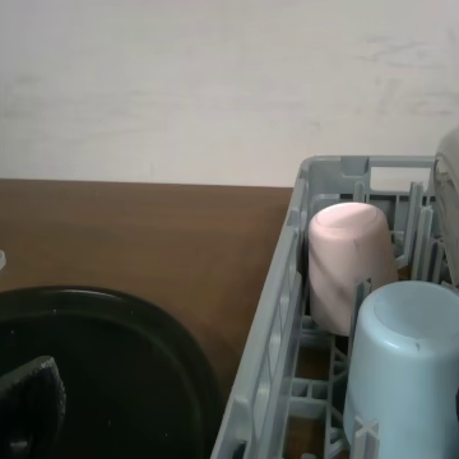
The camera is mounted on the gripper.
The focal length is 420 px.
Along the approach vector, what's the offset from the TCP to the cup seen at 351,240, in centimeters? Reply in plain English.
Along where the gripper points, the separation between its tips and the cup seen at 351,240 is 18.9 centimetres.
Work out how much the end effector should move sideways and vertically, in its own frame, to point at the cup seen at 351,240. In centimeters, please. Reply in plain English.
To center the cup seen at 351,240 on the tool axis, the gripper moves 6.4 centimetres right and 5.7 centimetres down.
